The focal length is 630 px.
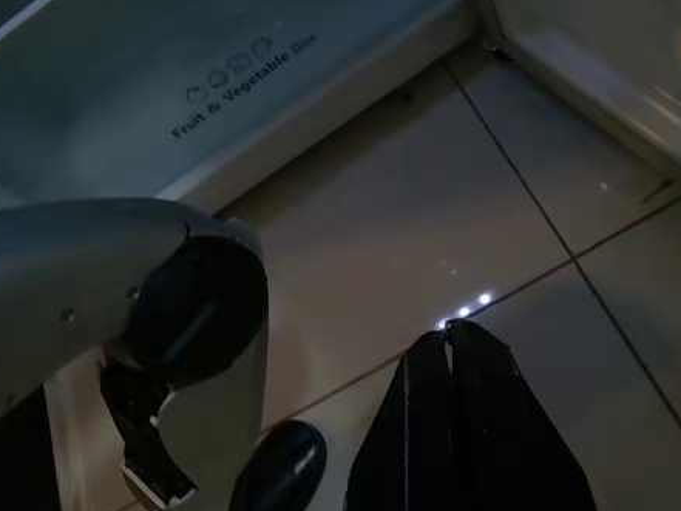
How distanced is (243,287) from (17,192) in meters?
0.39

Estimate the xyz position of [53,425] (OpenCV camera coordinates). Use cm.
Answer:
(-32.9, 19.5, 75.8)

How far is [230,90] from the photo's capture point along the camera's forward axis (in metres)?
0.61

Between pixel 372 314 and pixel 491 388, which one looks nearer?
pixel 491 388

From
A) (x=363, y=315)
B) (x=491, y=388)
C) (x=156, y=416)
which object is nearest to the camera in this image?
(x=491, y=388)

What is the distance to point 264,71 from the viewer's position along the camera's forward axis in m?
0.61

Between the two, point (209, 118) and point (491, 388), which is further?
point (209, 118)

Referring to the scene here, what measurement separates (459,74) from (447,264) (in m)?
0.22

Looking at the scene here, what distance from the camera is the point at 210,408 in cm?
36.0

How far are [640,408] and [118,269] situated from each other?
417 millimetres

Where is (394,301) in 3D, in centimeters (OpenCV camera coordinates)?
(5.4, 4.6, 62.7)

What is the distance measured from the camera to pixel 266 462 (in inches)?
23.18

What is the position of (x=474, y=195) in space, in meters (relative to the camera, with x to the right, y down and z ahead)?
(0.136, -0.061, 0.625)

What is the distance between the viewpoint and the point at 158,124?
62.0cm

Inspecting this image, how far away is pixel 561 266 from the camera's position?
22.17 inches

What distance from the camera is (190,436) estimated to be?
0.36 metres

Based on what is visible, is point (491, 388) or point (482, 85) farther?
point (482, 85)

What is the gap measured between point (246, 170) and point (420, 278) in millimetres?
220

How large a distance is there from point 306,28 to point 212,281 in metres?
0.37

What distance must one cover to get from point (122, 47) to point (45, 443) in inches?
18.70

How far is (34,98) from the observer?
54.3cm

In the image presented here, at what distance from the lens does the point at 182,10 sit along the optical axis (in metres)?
0.53

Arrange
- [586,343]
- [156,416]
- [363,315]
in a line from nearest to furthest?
[156,416] < [586,343] < [363,315]
